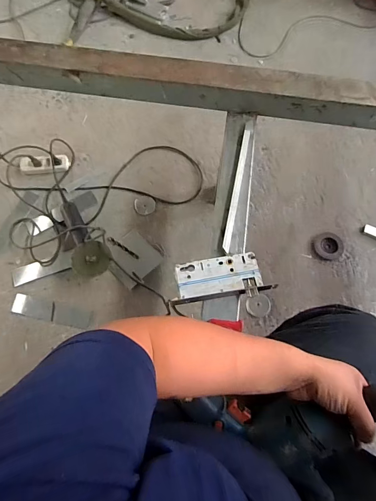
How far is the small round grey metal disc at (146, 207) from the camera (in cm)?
116.0
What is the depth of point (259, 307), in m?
1.019
